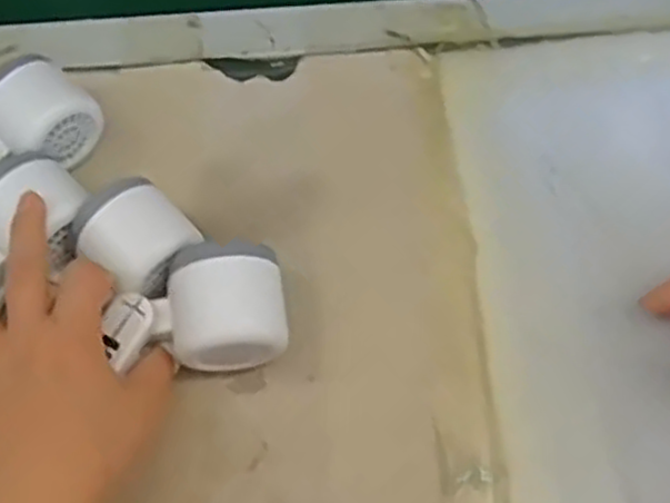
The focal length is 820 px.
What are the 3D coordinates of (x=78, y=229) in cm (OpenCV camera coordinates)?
(-14.0, -1.2, 43.7)

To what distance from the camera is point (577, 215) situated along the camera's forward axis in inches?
18.84

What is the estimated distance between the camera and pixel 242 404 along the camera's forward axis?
16.98 inches

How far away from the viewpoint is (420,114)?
0.503m

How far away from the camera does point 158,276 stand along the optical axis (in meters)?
0.424

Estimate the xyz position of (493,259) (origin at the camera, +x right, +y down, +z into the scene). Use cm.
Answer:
(8.7, 0.4, 46.5)

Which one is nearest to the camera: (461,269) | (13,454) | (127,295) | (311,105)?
(13,454)

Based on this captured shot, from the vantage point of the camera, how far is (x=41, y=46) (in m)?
0.533

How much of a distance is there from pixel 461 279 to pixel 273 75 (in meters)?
0.178

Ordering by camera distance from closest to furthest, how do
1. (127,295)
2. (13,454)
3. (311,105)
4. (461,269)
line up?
(13,454) < (127,295) < (461,269) < (311,105)

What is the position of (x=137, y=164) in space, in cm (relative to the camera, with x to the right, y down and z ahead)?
(-12.4, -5.5, 49.9)

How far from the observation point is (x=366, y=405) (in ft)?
1.415

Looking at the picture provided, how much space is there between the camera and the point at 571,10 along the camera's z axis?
53.9 centimetres

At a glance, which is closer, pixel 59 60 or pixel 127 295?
pixel 127 295

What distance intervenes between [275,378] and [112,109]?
205 mm

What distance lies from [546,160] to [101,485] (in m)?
0.300

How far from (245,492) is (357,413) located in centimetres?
6.9

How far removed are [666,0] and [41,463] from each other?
466mm

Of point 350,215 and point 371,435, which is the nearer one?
point 371,435

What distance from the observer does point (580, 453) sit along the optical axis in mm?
424

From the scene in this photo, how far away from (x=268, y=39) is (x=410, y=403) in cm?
25.3

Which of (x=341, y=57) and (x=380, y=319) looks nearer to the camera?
(x=380, y=319)

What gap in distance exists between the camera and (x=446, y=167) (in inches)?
19.16
